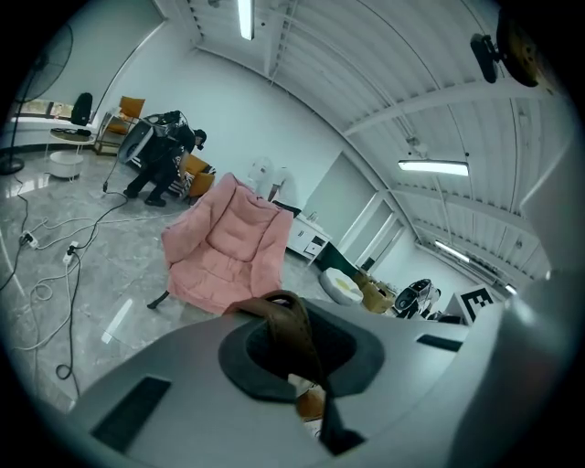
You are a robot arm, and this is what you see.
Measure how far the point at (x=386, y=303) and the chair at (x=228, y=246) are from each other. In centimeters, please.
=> 342.5 centimeters
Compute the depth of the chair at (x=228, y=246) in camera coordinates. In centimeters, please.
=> 88.3 centimeters
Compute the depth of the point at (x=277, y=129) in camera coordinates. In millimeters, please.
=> 2172 millimeters
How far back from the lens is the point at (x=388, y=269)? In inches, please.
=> 160.2 inches
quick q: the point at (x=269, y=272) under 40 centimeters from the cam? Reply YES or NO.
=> NO
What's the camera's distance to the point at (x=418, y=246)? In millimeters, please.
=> 3902 millimeters
